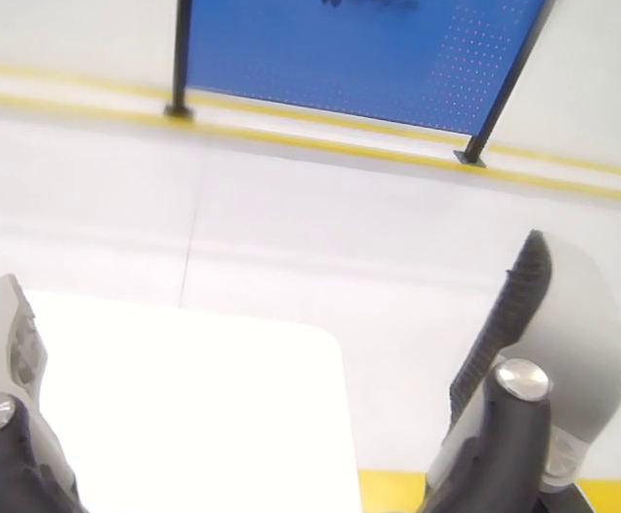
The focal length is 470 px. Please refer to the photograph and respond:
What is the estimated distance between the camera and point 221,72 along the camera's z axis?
6.754 feet

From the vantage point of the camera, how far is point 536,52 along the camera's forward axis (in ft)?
7.03

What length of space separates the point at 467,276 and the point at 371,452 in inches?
31.52

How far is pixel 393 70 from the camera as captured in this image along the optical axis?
83.44 inches

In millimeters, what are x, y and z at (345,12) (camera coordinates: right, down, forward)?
(144, -1019, 1939)

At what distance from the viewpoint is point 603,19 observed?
81.49 inches

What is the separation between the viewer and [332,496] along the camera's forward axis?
373mm

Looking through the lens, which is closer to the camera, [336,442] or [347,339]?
[336,442]

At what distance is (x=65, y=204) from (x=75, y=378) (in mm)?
1289

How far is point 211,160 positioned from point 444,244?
96.6cm

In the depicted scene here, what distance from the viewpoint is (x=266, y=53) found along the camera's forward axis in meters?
2.02

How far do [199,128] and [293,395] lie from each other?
1.81 meters

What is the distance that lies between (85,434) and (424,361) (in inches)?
43.45

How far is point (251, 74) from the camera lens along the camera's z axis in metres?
2.08

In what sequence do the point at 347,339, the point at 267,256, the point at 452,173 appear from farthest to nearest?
the point at 452,173 → the point at 267,256 → the point at 347,339

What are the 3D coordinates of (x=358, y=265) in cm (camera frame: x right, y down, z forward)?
(15.4, 3.3, 157.7)

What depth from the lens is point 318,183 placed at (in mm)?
1899

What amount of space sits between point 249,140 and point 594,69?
1.65 metres

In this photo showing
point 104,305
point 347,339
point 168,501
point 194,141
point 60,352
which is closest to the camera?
point 168,501

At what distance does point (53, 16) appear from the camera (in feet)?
6.05

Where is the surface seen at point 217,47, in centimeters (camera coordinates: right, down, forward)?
(-41.0, -90.5, 198.5)

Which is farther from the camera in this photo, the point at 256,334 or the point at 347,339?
the point at 347,339

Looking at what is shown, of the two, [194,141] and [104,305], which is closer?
[104,305]
